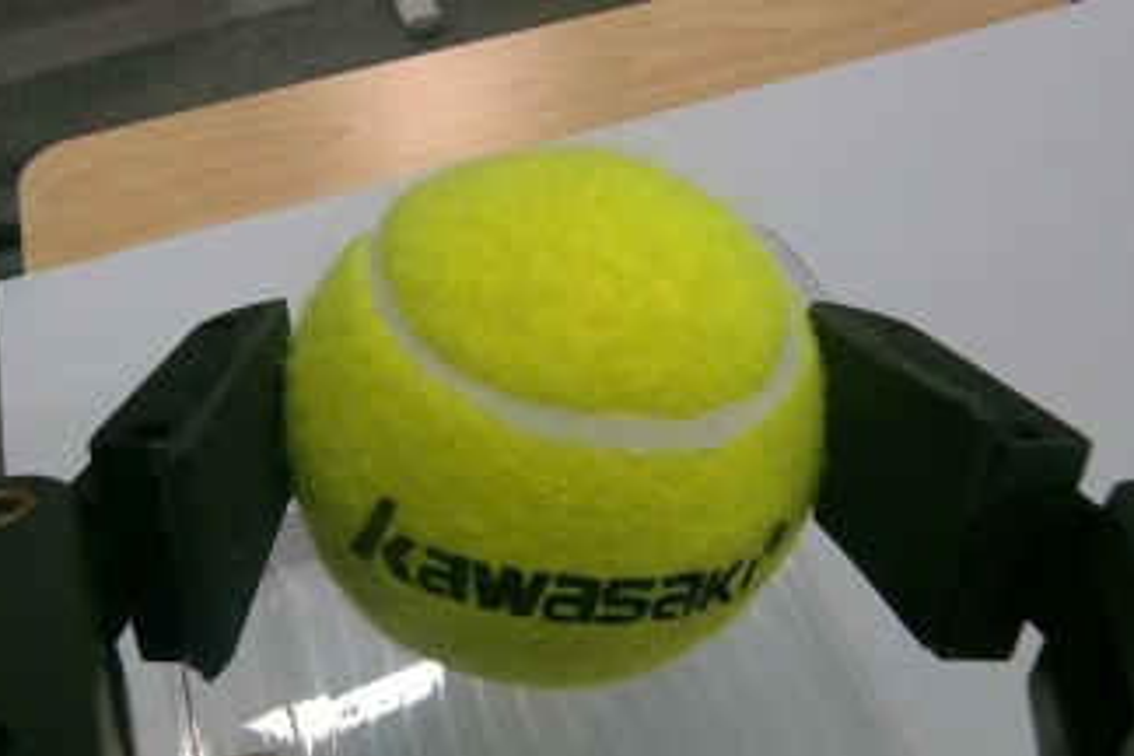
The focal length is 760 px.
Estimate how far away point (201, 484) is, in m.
0.078
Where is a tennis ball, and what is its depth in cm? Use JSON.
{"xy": [554, 376], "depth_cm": 8.1}
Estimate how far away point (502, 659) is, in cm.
9.1
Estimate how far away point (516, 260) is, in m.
0.088
